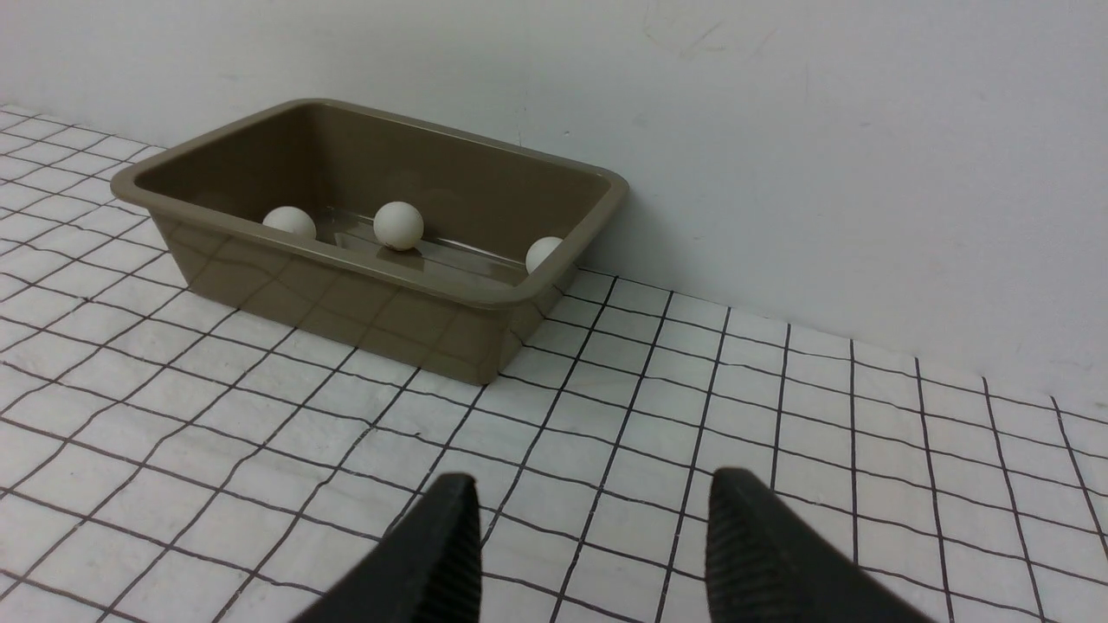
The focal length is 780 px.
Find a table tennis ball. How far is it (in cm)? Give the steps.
Position in the image: (398, 221)
Edges: (373, 226), (423, 226)
Size in pixels = 423 − 373 = 50 px
Actual size ≈ 4.0 cm
Distance from the camera = focal length × actual size / size in pixels = 780 × 4.0 / 50 = 62.4 cm
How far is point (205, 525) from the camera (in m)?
0.405
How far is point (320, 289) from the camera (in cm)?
50.9
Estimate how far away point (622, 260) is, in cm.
66.2
